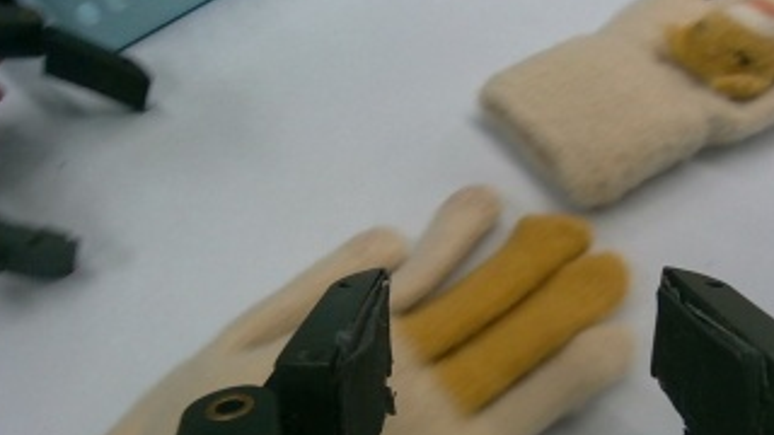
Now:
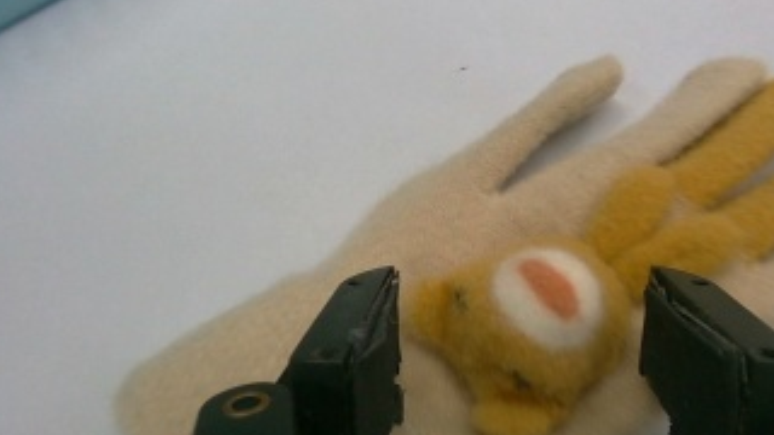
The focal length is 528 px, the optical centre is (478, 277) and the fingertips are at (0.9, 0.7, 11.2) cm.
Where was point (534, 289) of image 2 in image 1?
[756, 6]
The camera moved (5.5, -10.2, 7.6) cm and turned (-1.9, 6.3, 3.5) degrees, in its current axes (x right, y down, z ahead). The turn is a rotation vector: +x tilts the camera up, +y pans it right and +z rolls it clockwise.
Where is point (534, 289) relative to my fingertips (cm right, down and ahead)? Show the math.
Match in image 1: (756, 6)
Lens distortion: small
Corrected for the turn = (756, 6) rotated by (1.9, -6.3, -3.5) degrees = (673, -17)
Parallax in y = -17 − 289 = -306 px
Pixels from centre = -17 − 277 = -294 px
Depth = (focal length × move down − pixels from centre × move ahead) / parallax = (528 × (-10.2) − (-294) × 7.6) / (-306) = (-5385.6 − (-2234.4)) / (-306) = -3151.2 / (-306) = 10.3 cm
Right of the camera = (x − centre x) × depth / focal length = (534 − 478) × 10.3 / 528 = 1.1 cm
Down from the camera = (y − centre y) × depth / focal length = (289 − 277) × 10.3 / 528 = 0.2 cm
Offset = (right, down, depth) − fingertips = (1.1, 0.2, 10.3) − (0.9, 0.7, 11.2) = (0.2, -0.5, -0.9) cm
Would the fingertips close on that exact spot? yes
